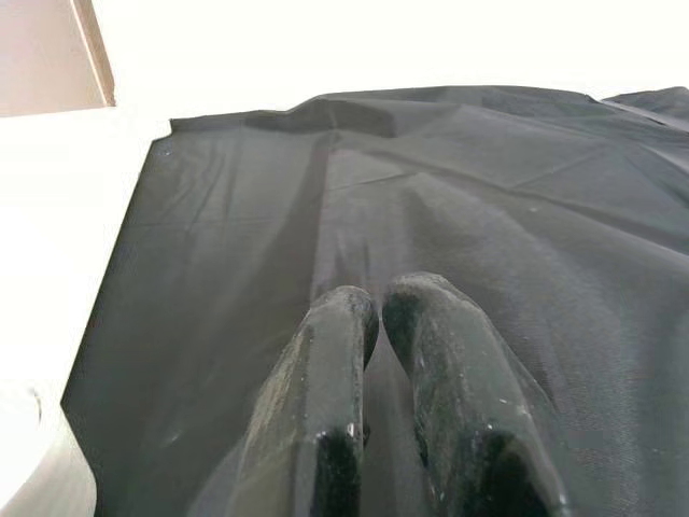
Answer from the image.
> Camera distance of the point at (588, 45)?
The depth is 46.2 cm.
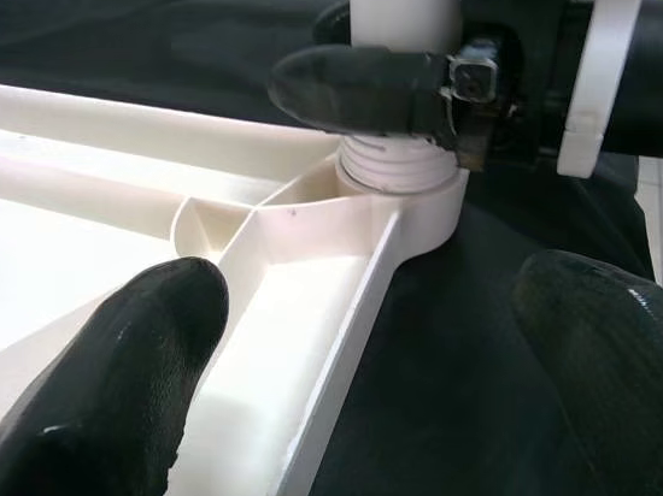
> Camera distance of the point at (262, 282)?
The depth is 18.1 cm.
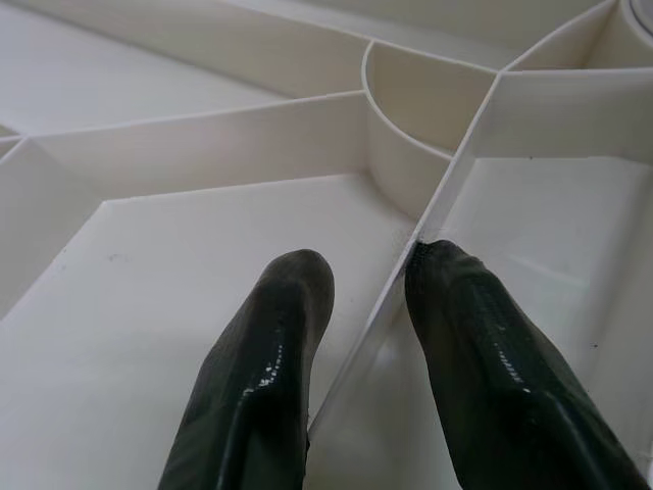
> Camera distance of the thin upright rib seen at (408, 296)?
The depth is 9.1 cm.
